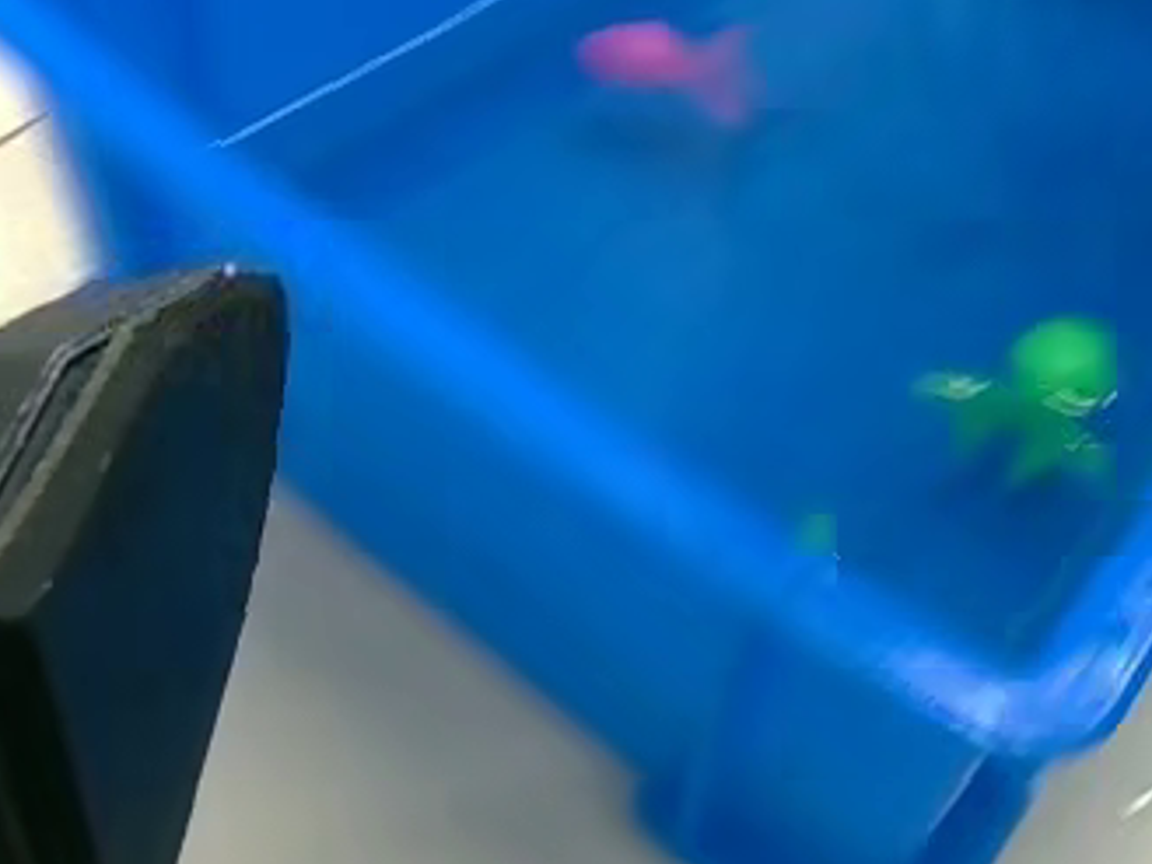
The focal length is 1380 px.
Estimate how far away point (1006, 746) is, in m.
0.14
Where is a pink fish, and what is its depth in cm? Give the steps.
Position in the image: (642, 54)
Endpoints: (584, 65), (752, 80)
Size in pixels = √((752 - 584)² + (80 - 65)²) = 169 px
True size ≈ 3.7 cm
Depth = focal length × true size / size in pixels = 1380 × 3.7 / 169 = 30.2 cm
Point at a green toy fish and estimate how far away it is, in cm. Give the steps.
Position in the image: (1062, 372)
Endpoints: (943, 402), (1108, 402)
Size in pixels = 1108 - 943 = 165 px
True size ≈ 2.8 cm
Depth = focal length × true size / size in pixels = 1380 × 2.8 / 165 = 23.4 cm
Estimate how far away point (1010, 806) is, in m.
0.16
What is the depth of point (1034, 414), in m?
0.23
